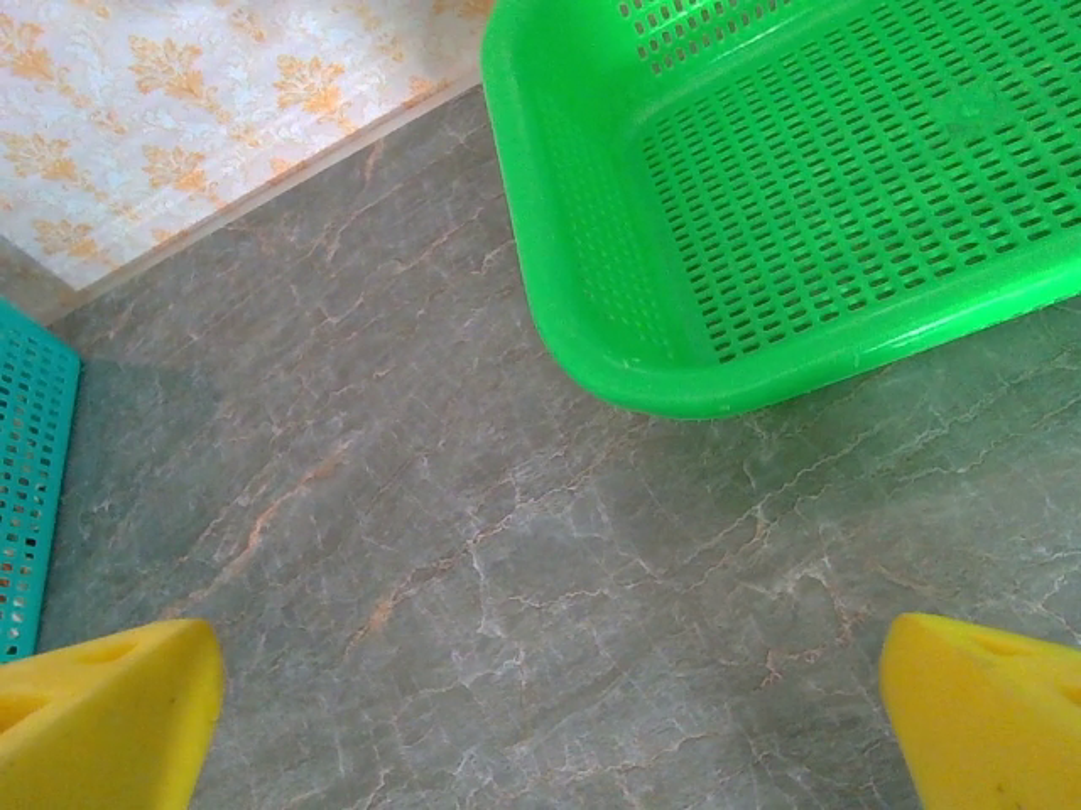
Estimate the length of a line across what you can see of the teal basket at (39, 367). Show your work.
Physical size ~ 22.5 cm
Edges: (39, 326), (39, 616)
Size in pixels = 616 - 326 = 290 px
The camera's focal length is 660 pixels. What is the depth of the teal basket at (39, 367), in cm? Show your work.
Distance from the camera = focal length * physical size / size in pixels = 660 * 22.5 / 290 = 51.2 cm
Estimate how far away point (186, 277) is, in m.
0.540
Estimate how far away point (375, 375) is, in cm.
40.1
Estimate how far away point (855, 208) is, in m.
0.295
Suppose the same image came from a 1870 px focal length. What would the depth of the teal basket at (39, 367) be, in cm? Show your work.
Distance from the camera = focal length * physical size / size in pixels = 1870 * 22.5 / 290 = 145.1 cm
